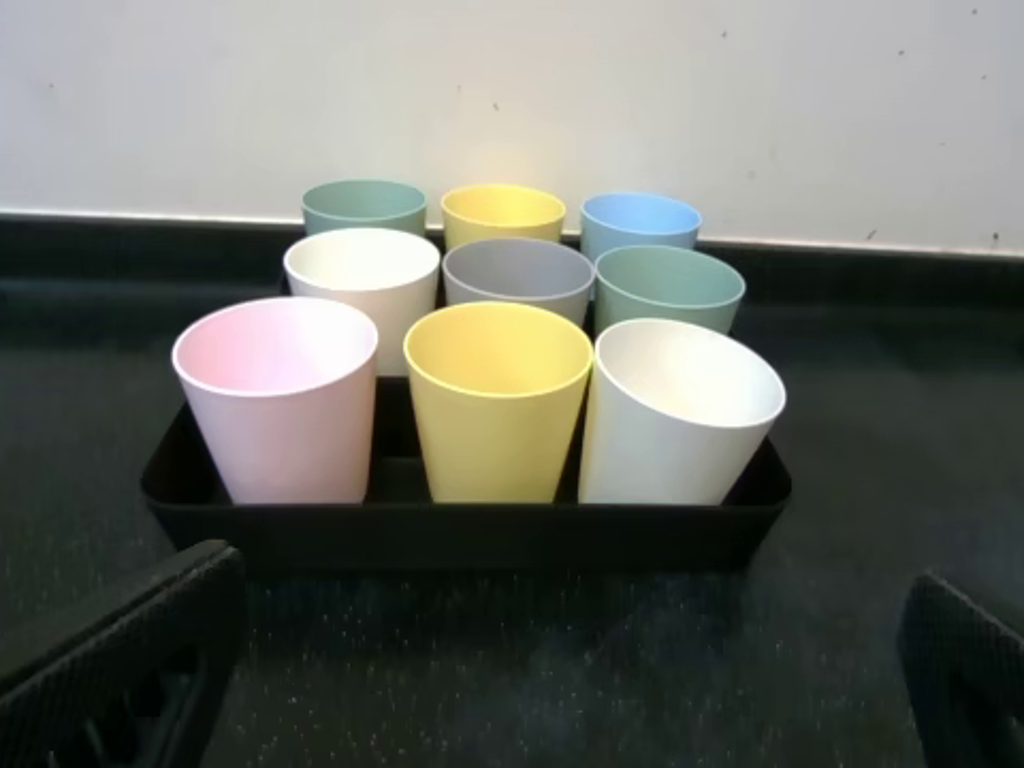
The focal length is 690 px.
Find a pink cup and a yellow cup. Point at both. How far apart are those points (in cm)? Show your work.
Pink cup: pixel (276, 359), depth ~ 29.0 cm
Yellow cup: pixel (498, 355), depth ~ 30.6 cm
Difference across the image ~ 9.2 cm
Depth difference = 30.6 - 29.0 = 1.6 cm
Total distance = sqrt(difference across the image**2 + depth difference**2) = sqrt(9.2**2 + 1.6**2) = 9.3 cm
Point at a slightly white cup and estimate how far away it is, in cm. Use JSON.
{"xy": [688, 391], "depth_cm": 30.5}
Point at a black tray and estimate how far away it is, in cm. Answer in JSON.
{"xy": [397, 532], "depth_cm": 26.6}
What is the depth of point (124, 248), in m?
0.48
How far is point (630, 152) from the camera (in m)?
0.46
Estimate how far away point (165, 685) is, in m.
0.08
